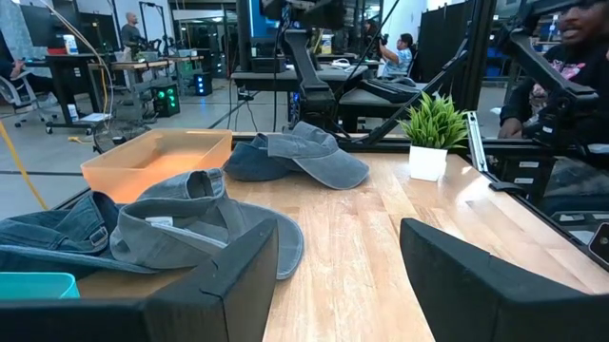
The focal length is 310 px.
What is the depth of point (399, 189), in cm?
57.0
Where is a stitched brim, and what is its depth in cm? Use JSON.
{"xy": [339, 170], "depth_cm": 57.4}
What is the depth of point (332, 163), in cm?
57.1
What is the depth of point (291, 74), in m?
1.177
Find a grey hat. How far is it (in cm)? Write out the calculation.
Pixel: (307, 146)
Edges: (274, 135), (365, 176)
Size in the image = sqrt((365 - 274)^2 + (176 - 135)^2) = 100 px
Actual size ≈ 18.9 cm
Depth = focal length * actual size / size in the image = 310 * 18.9 / 100 = 58.6 cm
